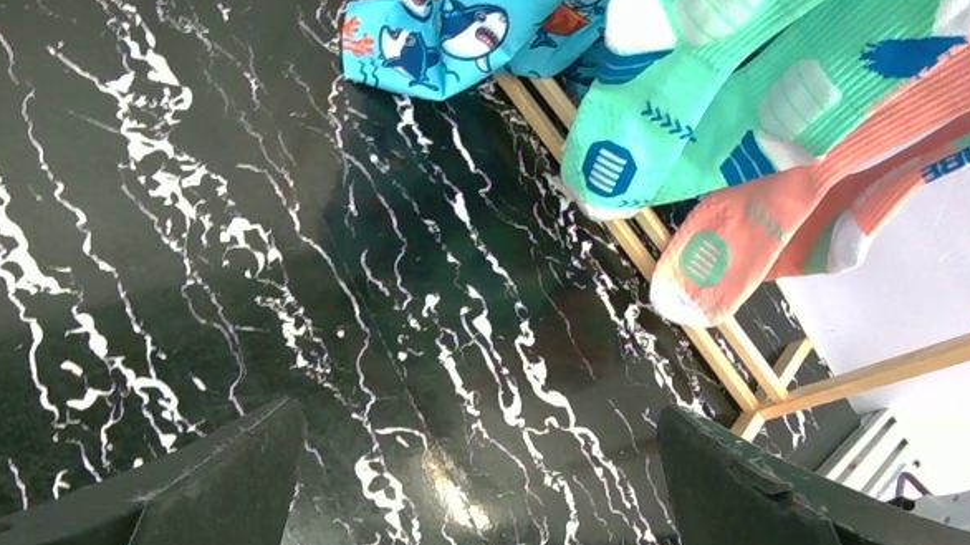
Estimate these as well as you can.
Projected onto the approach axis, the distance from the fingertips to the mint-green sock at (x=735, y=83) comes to fifteen inches.
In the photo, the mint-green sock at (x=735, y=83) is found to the right of the gripper.
